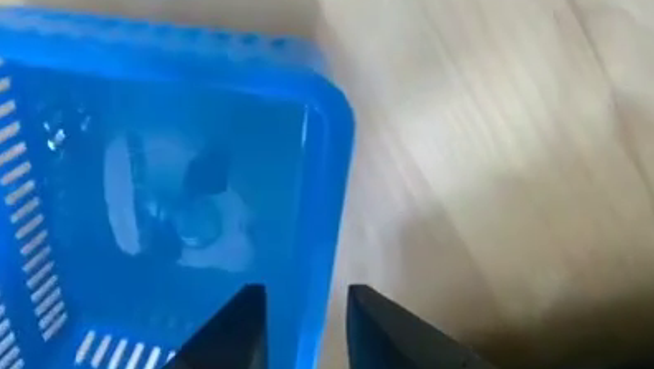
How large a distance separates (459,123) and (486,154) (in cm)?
1.2

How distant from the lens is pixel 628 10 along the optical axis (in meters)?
0.13

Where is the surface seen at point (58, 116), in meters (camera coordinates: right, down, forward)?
(-0.084, -0.022, 0.158)

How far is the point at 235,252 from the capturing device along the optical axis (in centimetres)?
17.6

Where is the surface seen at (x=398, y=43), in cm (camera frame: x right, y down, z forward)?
(1.7, -3.5, 13.9)

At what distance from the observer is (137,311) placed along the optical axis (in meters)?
0.20

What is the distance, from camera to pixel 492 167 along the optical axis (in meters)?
0.15

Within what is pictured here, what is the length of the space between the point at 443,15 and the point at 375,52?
0.02 metres

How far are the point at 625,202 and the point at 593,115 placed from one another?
0.093ft

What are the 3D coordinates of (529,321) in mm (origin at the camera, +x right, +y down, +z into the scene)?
(65, 45, 179)

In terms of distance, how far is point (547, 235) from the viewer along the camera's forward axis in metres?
0.16

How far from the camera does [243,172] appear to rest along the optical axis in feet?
0.53

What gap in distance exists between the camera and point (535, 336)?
0.18m

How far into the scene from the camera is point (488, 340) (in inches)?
7.32

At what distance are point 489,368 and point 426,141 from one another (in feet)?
0.30

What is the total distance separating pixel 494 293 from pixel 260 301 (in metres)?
0.11

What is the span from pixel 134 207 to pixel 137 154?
0.069 feet

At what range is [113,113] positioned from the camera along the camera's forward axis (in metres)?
0.16
